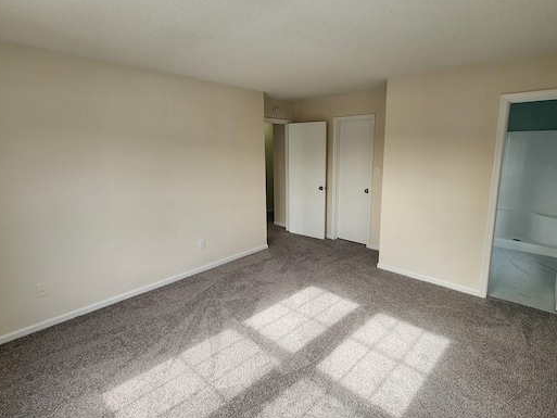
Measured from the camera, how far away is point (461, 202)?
277 cm

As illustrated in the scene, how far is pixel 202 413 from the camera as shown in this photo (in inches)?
67.6

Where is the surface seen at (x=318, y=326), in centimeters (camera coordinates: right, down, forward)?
(36, 100, 246)

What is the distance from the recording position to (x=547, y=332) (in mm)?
2227

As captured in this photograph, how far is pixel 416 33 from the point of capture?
185cm

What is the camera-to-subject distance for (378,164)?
4.02 meters

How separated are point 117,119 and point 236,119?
4.57 ft

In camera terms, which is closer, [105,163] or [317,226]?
[105,163]

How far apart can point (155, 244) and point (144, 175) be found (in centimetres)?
76

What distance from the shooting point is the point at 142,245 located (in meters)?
3.08

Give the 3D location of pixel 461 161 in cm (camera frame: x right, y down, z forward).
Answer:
(187, -49, 271)

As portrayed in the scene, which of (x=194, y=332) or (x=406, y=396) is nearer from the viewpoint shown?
(x=406, y=396)

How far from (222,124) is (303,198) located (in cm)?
201

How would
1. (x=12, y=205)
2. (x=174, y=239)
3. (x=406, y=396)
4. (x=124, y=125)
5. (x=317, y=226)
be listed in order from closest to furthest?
(x=406, y=396) → (x=12, y=205) → (x=124, y=125) → (x=174, y=239) → (x=317, y=226)

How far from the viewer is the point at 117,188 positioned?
2819mm

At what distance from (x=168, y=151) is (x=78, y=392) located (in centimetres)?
214

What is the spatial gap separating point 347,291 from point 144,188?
2389 mm

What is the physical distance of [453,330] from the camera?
2.31m

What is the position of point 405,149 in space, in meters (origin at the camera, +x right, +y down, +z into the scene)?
(1.46, -0.69, 3.08)

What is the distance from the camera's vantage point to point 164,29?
1.91m

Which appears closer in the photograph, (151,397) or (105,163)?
(151,397)

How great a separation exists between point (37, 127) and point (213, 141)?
1610 mm

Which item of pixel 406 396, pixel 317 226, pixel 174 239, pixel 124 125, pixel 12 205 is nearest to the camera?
pixel 406 396
